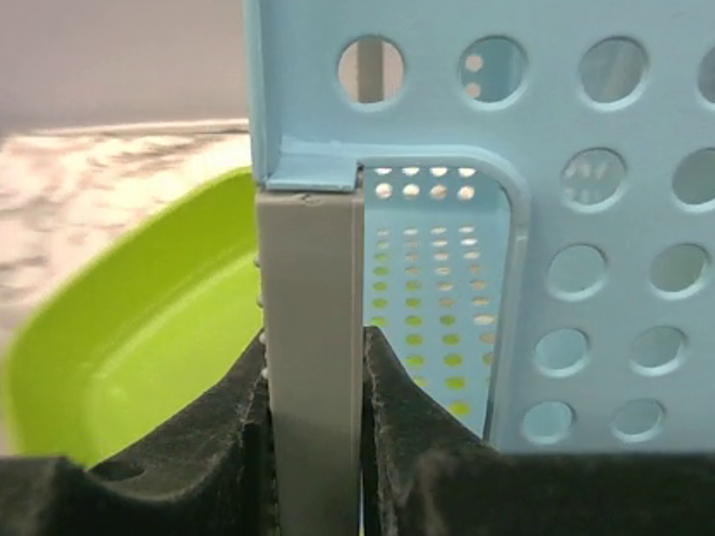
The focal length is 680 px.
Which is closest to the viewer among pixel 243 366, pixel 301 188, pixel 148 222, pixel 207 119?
pixel 301 188

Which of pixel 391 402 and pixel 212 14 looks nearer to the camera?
pixel 391 402

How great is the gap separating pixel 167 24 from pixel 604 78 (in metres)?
0.590

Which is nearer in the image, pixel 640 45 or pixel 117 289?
pixel 640 45

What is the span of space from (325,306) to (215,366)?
1.536ft

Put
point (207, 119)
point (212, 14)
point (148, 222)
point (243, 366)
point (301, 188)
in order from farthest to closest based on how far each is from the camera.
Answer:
point (207, 119) > point (212, 14) > point (148, 222) > point (243, 366) > point (301, 188)

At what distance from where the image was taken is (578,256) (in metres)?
0.115

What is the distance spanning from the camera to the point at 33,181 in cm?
74.3

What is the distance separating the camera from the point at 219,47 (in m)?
0.622

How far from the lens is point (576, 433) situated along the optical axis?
0.138 meters

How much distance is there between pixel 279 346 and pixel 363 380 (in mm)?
19

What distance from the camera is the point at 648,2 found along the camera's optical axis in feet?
0.297

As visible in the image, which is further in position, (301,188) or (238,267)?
(238,267)

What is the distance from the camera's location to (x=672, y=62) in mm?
95

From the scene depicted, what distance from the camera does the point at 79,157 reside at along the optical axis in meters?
0.744

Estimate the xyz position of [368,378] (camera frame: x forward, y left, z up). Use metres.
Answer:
(0.110, -0.002, -0.018)

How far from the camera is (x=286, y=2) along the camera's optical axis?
88 mm

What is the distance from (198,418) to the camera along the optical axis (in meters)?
0.094

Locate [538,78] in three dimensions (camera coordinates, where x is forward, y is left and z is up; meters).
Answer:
(0.096, -0.026, 0.027)

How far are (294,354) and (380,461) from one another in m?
0.025

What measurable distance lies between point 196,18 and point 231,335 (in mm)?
285

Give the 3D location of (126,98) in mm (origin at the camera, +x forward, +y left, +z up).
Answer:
(720, 250, 183)

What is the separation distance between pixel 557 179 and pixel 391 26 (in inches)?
1.38
